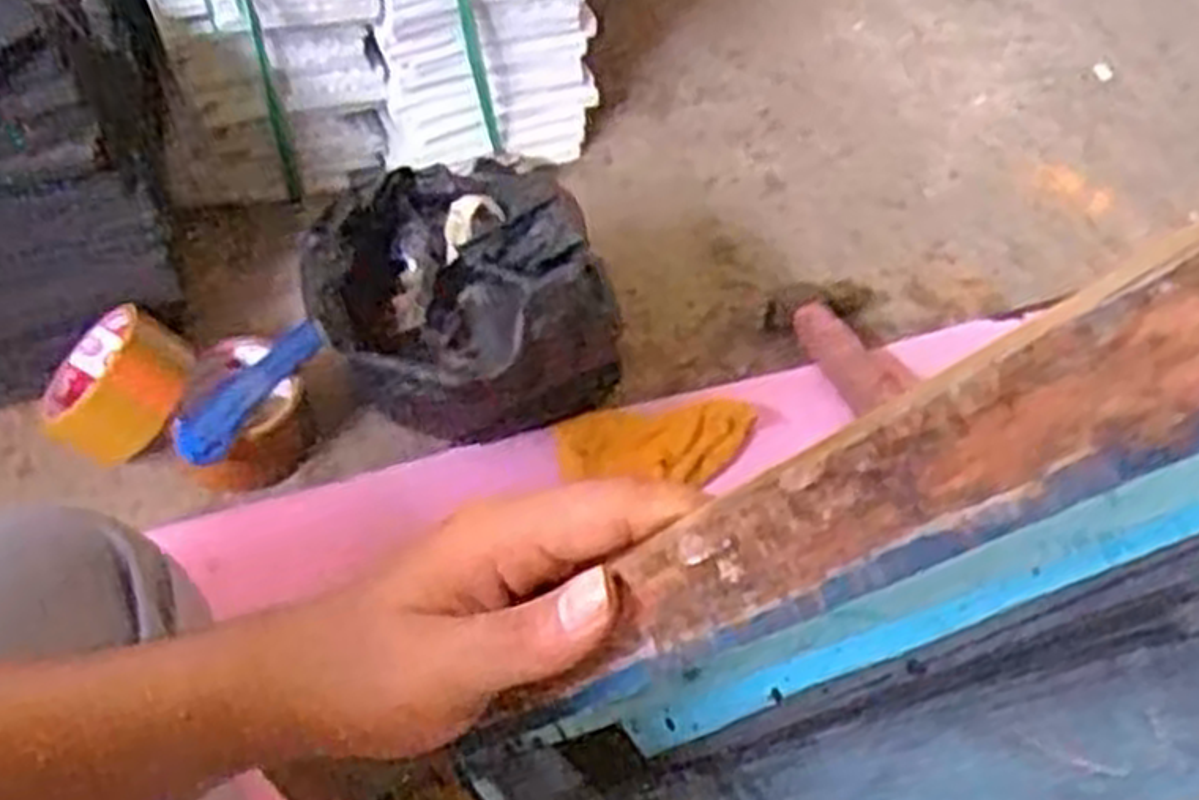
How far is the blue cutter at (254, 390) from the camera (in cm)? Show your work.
Opposite edges: (308, 320), (183, 461)
Real size across the view ≈ 12.4 cm
Apparent size = √((308 - 183)² + (461 - 320)²) = 188 px
Focal length ≈ 1250 px
Distance = focal length · real size / apparent size = 1250 · 12.4 / 188 = 82.4 cm
